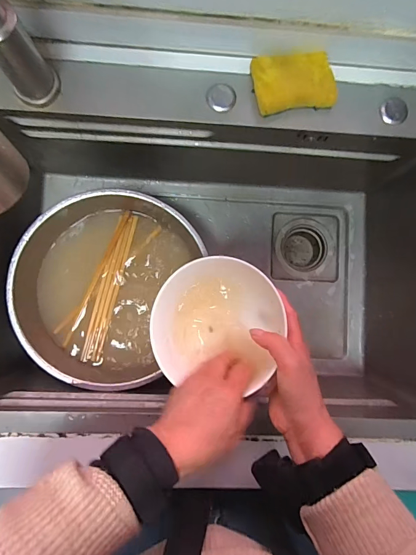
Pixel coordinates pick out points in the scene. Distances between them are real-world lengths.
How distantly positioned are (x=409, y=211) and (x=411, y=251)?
0.061m

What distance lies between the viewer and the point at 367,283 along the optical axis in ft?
2.104

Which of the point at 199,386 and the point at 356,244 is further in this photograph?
the point at 356,244

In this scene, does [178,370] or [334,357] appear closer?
[178,370]

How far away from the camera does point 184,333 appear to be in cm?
43.8

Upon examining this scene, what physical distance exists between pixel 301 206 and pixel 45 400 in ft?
1.726

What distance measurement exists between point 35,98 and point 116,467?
16.54 inches

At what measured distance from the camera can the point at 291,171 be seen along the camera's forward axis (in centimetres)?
64.3

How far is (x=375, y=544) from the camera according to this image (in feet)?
0.909

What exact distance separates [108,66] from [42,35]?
8.6 centimetres

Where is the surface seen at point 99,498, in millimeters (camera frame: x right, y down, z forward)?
(-77, 156, 250)

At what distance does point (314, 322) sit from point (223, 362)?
333 mm

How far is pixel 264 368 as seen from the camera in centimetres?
37.9

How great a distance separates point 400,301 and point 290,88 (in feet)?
1.161

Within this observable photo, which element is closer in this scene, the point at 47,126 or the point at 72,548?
the point at 72,548

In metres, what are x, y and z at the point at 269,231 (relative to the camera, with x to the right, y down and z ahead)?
(0.113, -0.086, 0.653)

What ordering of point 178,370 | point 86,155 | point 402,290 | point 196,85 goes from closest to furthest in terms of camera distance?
1. point 178,370
2. point 196,85
3. point 402,290
4. point 86,155

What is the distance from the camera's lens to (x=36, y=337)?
0.521 m

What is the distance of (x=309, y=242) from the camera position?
71.0cm

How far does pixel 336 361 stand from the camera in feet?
2.129

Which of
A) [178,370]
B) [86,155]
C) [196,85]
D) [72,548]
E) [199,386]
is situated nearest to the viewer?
[72,548]

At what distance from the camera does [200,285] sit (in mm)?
443

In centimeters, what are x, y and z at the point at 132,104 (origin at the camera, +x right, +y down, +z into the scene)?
(-9.6, -22.1, 44.9)
